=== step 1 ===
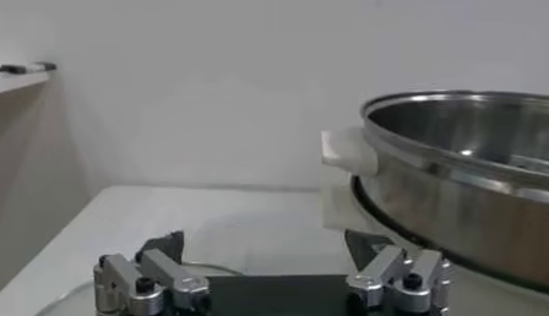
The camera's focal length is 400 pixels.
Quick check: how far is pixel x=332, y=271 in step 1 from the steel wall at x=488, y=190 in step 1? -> approx. 29.4 cm
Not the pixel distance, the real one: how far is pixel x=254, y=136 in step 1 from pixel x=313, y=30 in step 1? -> approx. 20.4 cm
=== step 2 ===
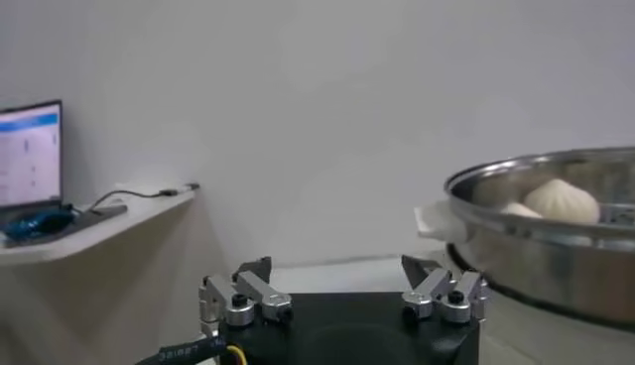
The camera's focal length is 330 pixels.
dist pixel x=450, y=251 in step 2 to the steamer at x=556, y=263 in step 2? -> approx. 12.7 cm
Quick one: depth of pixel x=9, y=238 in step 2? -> approx. 48.3 cm
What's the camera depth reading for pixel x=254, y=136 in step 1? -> approx. 70.7 cm
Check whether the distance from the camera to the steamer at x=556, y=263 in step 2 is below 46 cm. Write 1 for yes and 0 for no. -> 1
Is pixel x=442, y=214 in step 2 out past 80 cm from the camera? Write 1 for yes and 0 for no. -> 0
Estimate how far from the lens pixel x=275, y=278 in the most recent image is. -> approx. 69.5 cm
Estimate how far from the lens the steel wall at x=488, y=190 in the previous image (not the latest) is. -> approx. 25.0 cm
